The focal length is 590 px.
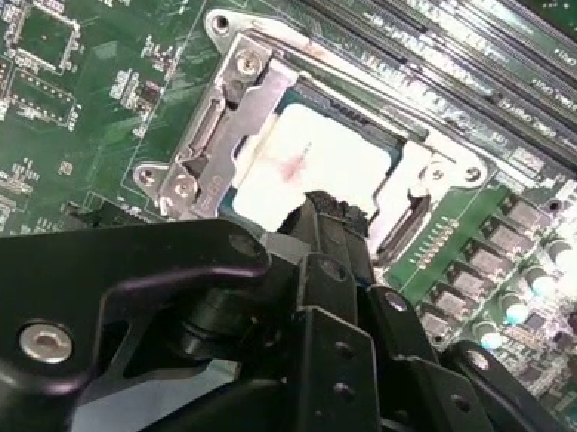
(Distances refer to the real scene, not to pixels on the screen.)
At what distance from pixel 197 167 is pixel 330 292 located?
9.6 cm

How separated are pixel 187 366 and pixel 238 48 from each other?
4.17 inches

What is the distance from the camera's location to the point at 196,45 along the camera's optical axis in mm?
182

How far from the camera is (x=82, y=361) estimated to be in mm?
68

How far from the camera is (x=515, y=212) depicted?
0.197 m

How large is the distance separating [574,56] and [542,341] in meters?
0.109

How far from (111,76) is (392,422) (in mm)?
142

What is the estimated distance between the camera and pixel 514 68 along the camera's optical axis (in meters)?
0.182

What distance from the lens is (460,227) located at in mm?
206

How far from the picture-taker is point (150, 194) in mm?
203

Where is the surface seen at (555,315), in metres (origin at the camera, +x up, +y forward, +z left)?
(-0.038, 0.222, -0.102)

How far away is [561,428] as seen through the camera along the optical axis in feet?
0.341

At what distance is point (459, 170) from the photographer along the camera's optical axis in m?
0.196

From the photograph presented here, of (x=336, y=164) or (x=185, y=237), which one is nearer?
(x=185, y=237)

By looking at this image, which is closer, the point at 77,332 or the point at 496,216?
the point at 77,332

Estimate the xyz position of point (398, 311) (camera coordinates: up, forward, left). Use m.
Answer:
(-0.020, 0.122, -0.023)

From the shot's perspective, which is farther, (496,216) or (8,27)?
(496,216)

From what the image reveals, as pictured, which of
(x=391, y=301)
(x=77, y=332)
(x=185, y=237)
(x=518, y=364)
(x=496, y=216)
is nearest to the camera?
(x=77, y=332)

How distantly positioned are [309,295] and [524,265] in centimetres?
13.4

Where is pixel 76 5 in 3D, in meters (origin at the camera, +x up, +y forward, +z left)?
(0.062, 0.178, 0.063)

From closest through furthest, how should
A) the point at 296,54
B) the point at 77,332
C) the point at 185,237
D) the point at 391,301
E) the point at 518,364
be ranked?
1. the point at 77,332
2. the point at 185,237
3. the point at 391,301
4. the point at 296,54
5. the point at 518,364

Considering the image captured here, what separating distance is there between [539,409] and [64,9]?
166 mm

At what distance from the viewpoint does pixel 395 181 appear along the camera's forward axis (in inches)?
7.55
